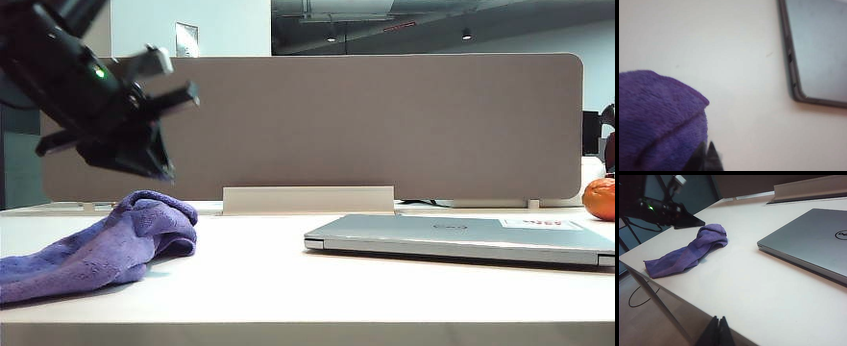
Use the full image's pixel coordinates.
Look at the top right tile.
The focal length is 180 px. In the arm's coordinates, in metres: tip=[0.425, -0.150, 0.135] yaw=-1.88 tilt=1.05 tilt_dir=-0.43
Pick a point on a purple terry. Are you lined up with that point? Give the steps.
Purple terry: pixel (642, 120)
Where the gripper would land if it went straight down: (693, 163)
Error right in the picture ≈ -0.041 m
Error up in the picture ≈ 0.020 m
Picture right, in the arm's axes = (cos(yaw), sin(yaw)) = (cos(-1.88), sin(-1.88)) = (-0.304, -0.953)
Picture up, in the arm's axes = (-sin(yaw), cos(yaw)) = (0.953, -0.304)
Move = error right × picture right + error up × picture up = -0.041 × (-0.304, -0.953) + 0.020 × (0.953, -0.304) = (0.032, 0.033) m
Goal = tip + move = (0.425, -0.150) + (0.032, 0.033) = (0.457, -0.117) m
Length of the move = √(0.032² + 0.033²) = 0.046 m
Lined up (within 0.02 m)? 0.046 ≥ 0.02, so no
